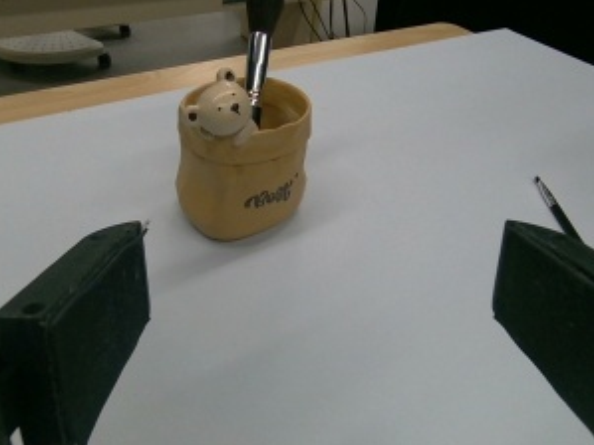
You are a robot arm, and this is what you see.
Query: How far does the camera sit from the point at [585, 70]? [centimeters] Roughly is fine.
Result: 54 cm
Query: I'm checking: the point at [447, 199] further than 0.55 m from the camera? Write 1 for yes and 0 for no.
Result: 0
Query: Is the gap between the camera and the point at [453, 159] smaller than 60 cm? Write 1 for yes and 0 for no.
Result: 1
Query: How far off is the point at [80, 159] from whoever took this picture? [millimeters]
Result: 321 mm
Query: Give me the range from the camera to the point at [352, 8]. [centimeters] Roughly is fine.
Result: 191 cm
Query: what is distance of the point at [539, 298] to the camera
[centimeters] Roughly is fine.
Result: 9 cm
